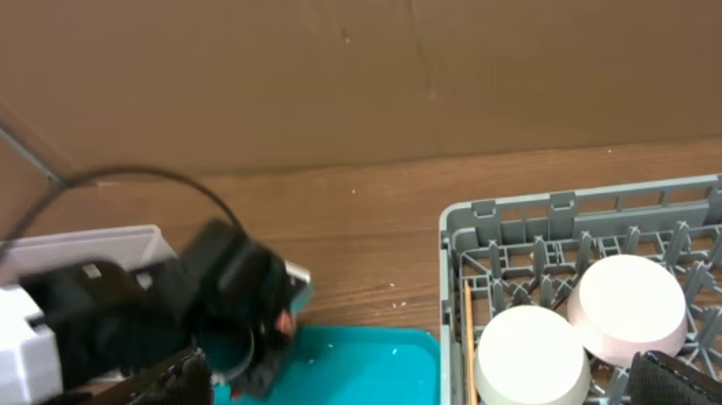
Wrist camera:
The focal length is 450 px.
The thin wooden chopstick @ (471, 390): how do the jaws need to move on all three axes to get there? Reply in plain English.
Should be 5.2 cm to the right, 29.6 cm down and 27.7 cm forward.
